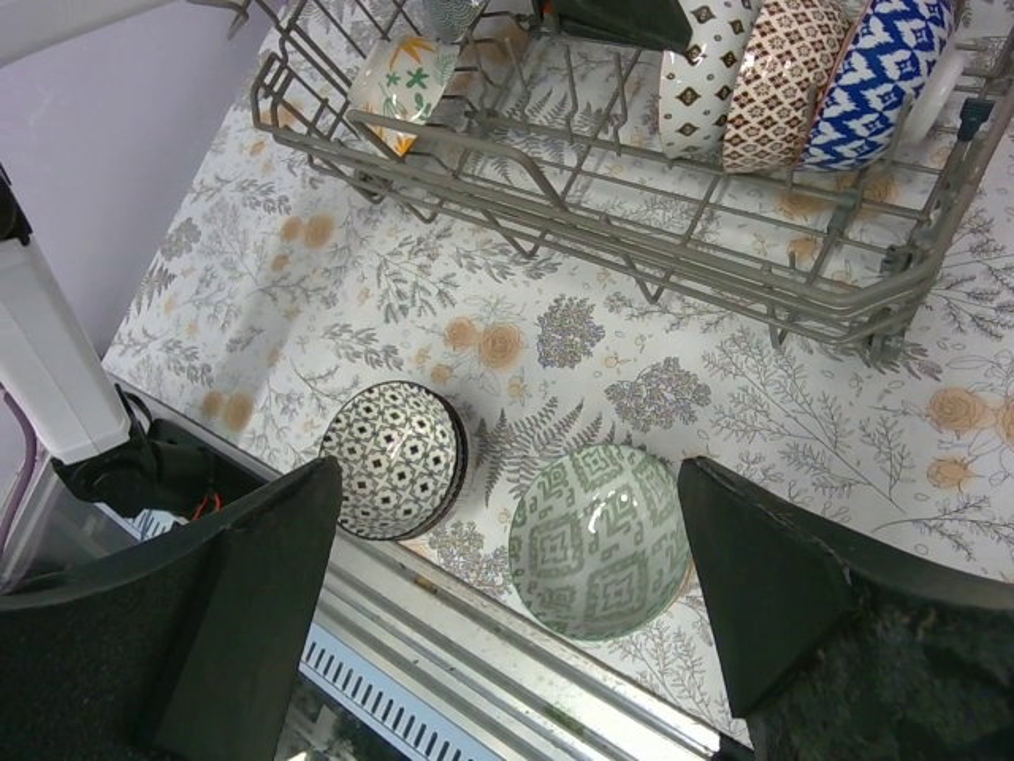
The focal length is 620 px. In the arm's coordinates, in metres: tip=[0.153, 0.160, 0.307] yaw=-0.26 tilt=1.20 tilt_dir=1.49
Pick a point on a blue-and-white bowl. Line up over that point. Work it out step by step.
Blue-and-white bowl: at (892, 54)
Going straight down, the gripper lands at: (700, 533)
Error right in the image ≈ 0.132 m
Error up in the image ≈ 0.222 m
Image right, in the arm's axes = (cos(yaw), sin(yaw)) = (cos(-0.26), sin(-0.26)) = (0.966, -0.257)
Image up, in the arm's axes = (-sin(yaw), cos(yaw)) = (0.257, 0.966)
Move = error right × image right + error up × image up = 0.132 × (0.966, -0.257) + 0.222 × (0.257, 0.966) = (0.185, 0.181) m
Goal = tip + move = (0.153, 0.160) + (0.185, 0.181) = (0.338, 0.341) m
Length of the move = √(0.185² + 0.181²) = 0.259 m
Lined up before the move (within 0.02 m)? 0.259 ≥ 0.02, so no
